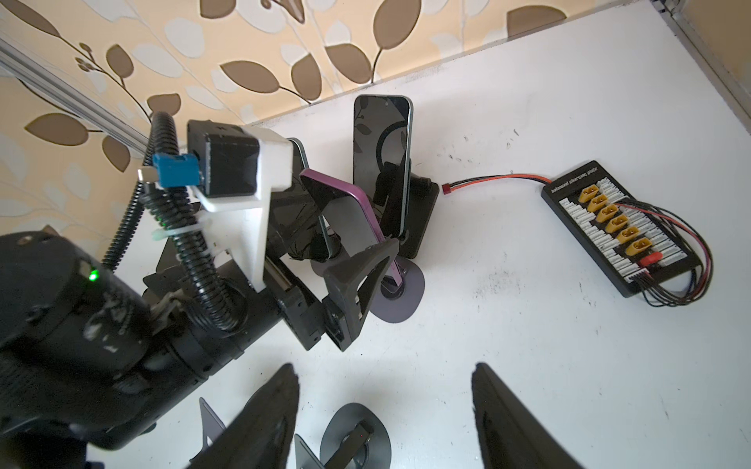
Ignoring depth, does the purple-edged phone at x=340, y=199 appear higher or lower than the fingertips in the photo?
higher
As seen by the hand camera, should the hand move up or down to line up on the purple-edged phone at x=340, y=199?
up
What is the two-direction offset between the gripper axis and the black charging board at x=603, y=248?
23.4 centimetres to the right, 5.5 centimetres down
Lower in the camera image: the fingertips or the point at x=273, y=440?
the point at x=273, y=440
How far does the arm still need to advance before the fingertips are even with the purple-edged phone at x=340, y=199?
12.8 centimetres
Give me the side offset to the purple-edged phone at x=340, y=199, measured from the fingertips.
3.3 centimetres to the left
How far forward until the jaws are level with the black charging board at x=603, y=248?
18.1 centimetres
